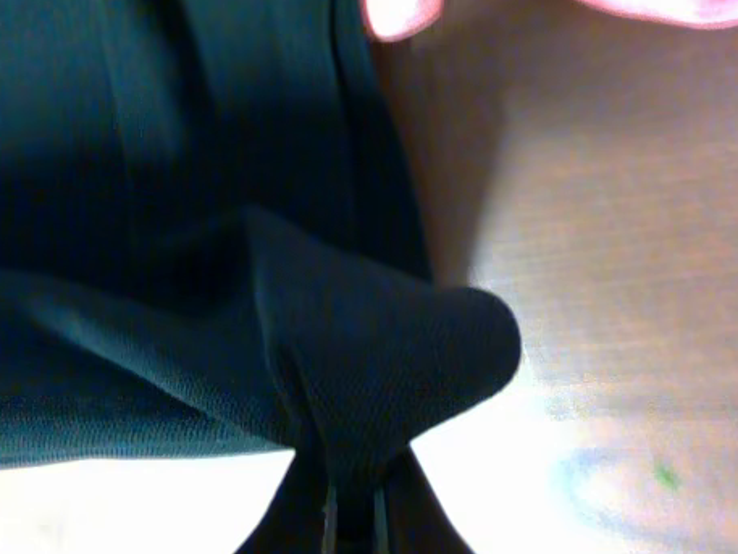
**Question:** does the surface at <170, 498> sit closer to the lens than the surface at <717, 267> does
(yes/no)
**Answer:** no

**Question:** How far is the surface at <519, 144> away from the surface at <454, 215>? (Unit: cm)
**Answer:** about 2.9 centimetres

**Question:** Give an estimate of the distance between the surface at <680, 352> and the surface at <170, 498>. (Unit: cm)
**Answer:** about 21.2 centimetres

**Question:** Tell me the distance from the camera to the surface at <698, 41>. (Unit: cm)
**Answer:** about 14.1 centimetres

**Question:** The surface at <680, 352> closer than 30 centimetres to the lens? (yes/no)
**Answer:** yes

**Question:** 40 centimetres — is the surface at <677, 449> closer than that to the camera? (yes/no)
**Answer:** yes

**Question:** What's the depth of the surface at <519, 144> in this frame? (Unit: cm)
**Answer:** about 15.7 centimetres

